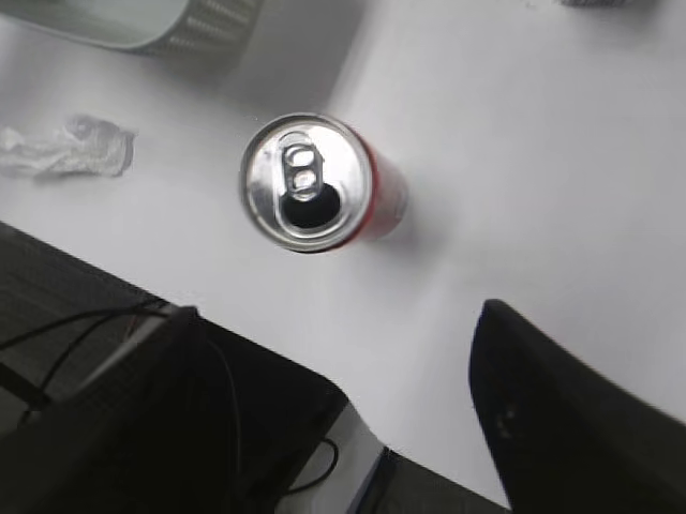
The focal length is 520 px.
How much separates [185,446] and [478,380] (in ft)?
0.206

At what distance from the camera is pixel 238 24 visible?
1.026 ft

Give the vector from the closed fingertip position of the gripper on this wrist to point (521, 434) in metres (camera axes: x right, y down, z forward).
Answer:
(0.033, 0.010, -0.026)

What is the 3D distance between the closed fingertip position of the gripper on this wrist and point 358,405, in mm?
236

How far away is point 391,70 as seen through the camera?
33.2 cm

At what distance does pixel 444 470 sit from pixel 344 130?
23.7 cm

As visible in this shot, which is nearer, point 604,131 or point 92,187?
point 604,131

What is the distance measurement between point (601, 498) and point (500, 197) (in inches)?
10.42

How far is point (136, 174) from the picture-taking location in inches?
14.62

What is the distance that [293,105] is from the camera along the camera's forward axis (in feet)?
1.134

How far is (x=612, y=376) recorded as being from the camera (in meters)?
0.309

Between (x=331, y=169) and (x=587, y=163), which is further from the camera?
(x=587, y=163)

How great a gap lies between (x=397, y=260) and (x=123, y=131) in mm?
212

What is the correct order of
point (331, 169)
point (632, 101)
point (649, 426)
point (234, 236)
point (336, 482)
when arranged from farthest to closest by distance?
point (336, 482) > point (234, 236) > point (632, 101) > point (331, 169) > point (649, 426)

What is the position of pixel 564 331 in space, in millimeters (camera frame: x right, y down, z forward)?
(130, 56, 314)

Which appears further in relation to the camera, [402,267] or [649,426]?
[402,267]

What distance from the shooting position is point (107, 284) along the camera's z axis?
1.489 meters

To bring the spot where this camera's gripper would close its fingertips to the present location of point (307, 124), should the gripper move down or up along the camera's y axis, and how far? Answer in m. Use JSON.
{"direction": "up", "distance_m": 0.068}

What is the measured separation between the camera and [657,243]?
0.302 meters

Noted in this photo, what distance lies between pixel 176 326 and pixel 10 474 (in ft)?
0.146

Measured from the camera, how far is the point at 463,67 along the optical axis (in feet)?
1.060

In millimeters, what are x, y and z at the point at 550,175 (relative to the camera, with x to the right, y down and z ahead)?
(122, -37, 313)

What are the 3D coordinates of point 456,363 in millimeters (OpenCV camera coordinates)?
(69, 78, 327)

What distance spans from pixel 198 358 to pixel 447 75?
26.4 centimetres

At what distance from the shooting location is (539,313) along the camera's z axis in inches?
12.45

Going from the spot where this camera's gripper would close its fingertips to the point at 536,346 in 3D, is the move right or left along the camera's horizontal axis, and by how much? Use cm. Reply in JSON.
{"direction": "right", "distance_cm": 3.6}

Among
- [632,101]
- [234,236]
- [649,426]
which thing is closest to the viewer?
[649,426]
